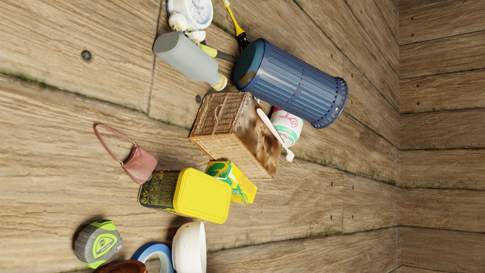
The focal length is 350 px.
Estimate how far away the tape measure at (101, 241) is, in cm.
50.7
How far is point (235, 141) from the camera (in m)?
0.690
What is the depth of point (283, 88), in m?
0.758
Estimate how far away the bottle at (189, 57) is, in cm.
67.0
